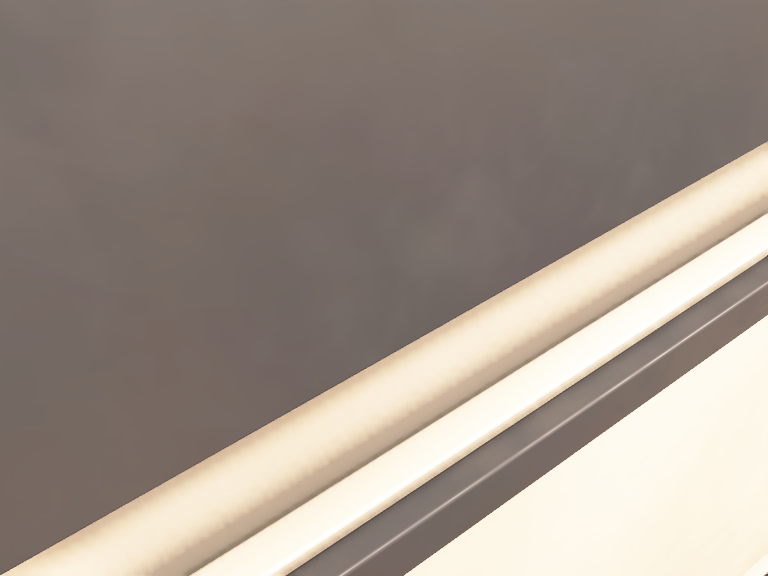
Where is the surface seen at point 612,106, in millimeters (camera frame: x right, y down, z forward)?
(81, -64, 200)

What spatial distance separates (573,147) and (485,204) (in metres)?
0.04

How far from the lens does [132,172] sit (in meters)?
0.13

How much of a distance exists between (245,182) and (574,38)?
0.11 meters

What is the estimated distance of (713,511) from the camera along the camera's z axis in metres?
0.49

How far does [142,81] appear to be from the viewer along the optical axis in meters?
0.12

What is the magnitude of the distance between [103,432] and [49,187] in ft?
0.23

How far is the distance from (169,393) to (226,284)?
0.04m

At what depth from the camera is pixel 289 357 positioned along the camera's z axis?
0.18 metres

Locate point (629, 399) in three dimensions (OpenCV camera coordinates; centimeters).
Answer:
(12.0, 5.4, 27.7)

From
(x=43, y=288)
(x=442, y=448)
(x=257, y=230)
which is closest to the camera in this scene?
(x=43, y=288)

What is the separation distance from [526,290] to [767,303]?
144 millimetres

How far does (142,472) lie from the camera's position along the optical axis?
16.8 centimetres

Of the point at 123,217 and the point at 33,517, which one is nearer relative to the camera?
the point at 123,217

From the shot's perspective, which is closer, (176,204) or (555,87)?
(176,204)

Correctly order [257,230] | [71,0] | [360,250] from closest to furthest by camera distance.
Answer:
[71,0] → [257,230] → [360,250]

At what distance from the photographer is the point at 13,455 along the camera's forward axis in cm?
14.5

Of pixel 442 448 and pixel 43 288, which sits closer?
pixel 43 288

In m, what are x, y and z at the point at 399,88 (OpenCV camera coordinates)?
(0.004, -0.054, 0.154)

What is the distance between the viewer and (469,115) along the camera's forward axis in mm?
170

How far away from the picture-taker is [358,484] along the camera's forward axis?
0.24 meters

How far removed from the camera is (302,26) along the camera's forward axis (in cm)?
13.4

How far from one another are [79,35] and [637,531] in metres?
0.45
